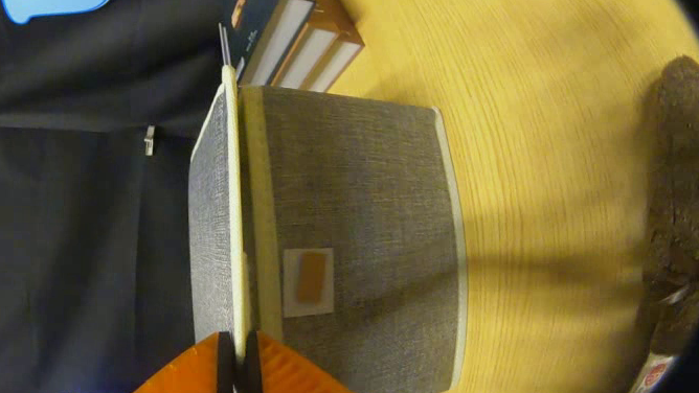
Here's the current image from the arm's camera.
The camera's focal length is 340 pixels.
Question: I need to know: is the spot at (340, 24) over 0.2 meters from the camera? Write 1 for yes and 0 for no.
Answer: 1

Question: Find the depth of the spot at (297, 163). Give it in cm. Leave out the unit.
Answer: 18.6

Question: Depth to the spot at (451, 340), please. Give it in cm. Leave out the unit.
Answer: 23.9

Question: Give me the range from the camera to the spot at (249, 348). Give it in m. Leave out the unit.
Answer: 0.120

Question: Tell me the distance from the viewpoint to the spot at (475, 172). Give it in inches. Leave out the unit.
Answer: 10.3

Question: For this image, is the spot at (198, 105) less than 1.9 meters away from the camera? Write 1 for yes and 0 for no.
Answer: 1

